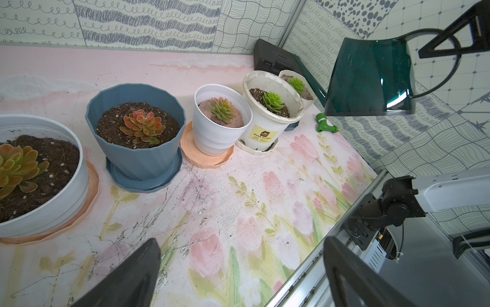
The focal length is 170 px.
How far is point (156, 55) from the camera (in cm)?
56.7
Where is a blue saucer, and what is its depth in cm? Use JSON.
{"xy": [148, 186], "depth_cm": 33.4}
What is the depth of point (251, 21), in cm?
73.2
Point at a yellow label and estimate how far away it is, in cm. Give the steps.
Position in the image: (262, 135)
Opposite edges: (251, 131), (274, 138)
Apparent size = √((274 − 251)² + (138 − 131)²) = 24 px
Physical size ≈ 6.4 cm
Depth = focal length × physical size ÷ apparent size = 170 × 6.4 ÷ 24 = 45.3 cm
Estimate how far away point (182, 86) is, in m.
0.53
